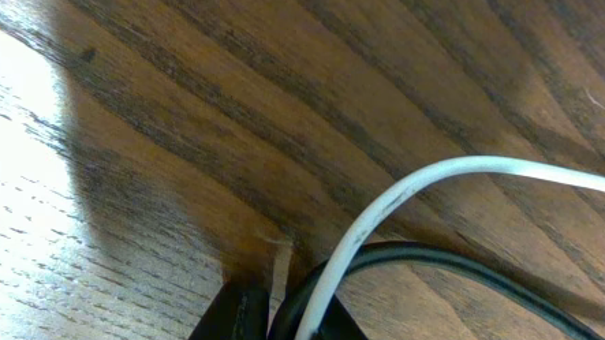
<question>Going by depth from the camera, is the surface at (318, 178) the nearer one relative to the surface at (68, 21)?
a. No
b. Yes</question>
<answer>a. No</answer>
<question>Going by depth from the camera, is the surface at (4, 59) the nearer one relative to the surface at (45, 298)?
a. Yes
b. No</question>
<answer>a. Yes</answer>
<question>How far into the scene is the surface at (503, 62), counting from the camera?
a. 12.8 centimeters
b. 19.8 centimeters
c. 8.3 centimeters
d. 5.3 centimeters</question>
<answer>c. 8.3 centimeters</answer>
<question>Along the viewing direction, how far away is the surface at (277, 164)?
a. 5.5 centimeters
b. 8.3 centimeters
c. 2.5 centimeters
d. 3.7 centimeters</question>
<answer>b. 8.3 centimeters</answer>
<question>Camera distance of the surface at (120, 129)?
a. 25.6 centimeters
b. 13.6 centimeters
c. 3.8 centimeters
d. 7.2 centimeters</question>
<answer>d. 7.2 centimeters</answer>
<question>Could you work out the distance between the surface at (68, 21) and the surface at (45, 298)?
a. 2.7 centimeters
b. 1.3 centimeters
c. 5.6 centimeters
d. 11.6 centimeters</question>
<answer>c. 5.6 centimeters</answer>
